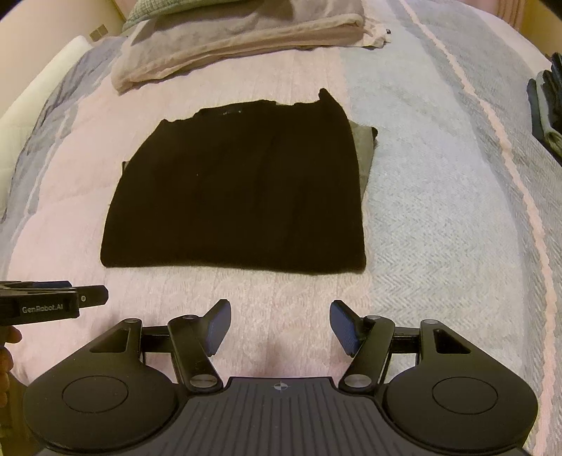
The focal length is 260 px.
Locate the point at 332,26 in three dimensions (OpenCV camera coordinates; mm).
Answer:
(115, -446, 379)

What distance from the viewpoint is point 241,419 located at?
44 millimetres

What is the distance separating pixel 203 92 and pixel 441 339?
554 mm

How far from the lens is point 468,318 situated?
209 mm

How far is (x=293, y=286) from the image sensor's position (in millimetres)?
269

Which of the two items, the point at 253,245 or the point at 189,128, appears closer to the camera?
the point at 253,245

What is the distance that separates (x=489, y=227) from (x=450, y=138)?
5.62 inches

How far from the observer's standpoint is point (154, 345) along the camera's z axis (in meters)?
0.079

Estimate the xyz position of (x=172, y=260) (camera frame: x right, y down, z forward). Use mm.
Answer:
(-132, 18, 316)

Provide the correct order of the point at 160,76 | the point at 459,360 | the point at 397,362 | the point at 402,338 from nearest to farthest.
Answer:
1. the point at 459,360
2. the point at 402,338
3. the point at 397,362
4. the point at 160,76

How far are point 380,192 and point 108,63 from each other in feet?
4.147

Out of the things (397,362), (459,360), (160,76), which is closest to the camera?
(459,360)

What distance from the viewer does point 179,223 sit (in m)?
0.331

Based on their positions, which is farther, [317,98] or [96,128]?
[96,128]

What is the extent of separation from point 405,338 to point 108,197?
0.502 meters

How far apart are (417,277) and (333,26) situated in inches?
19.66

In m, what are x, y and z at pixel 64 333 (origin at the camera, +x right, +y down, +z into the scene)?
(-0.369, 0.152, 0.324)

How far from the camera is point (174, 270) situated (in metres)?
0.311

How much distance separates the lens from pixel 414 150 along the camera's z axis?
0.964ft

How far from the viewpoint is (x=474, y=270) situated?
224 mm

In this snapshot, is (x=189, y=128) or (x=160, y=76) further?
(x=160, y=76)

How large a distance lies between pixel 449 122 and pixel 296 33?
35.9 cm

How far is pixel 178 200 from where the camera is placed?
0.345 metres
